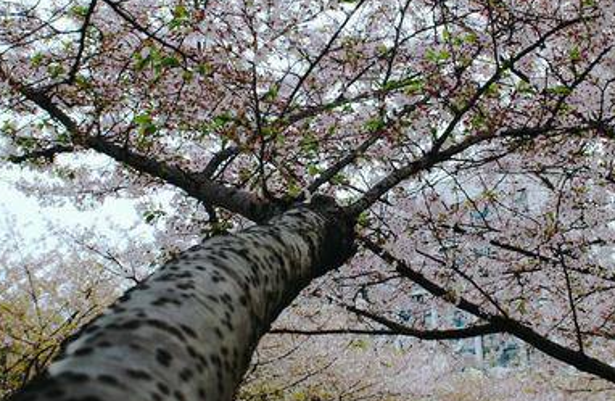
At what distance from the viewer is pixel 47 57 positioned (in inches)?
229

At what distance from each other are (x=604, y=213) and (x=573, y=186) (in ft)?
2.12

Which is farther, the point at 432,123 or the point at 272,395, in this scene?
the point at 272,395

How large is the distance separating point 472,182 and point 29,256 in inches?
683

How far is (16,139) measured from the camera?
243 inches

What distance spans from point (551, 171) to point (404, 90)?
2.07 metres

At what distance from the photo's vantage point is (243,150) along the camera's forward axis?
3815 millimetres

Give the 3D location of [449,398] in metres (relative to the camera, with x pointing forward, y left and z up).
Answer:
(27.53, -6.13, -8.46)

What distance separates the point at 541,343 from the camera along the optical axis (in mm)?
5991

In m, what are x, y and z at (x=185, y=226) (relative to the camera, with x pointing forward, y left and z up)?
(7.77, 1.39, -0.29)

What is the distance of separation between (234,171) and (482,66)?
107 inches

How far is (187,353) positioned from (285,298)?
1.08 metres

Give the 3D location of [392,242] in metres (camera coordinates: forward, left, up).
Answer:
(6.92, -0.92, -0.45)

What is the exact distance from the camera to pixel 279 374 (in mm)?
19677

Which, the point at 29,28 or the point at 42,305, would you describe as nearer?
the point at 29,28

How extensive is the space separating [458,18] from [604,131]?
4.81ft

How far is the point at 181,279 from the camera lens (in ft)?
5.68

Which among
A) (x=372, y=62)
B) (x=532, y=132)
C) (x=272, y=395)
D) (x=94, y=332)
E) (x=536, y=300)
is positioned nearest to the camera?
(x=94, y=332)

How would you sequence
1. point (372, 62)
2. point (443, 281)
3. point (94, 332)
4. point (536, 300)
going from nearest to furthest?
1. point (94, 332)
2. point (372, 62)
3. point (443, 281)
4. point (536, 300)

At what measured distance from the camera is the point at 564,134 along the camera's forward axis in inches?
201

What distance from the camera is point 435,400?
26.6m

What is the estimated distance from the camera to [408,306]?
872cm

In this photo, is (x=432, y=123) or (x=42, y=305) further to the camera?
(x=42, y=305)
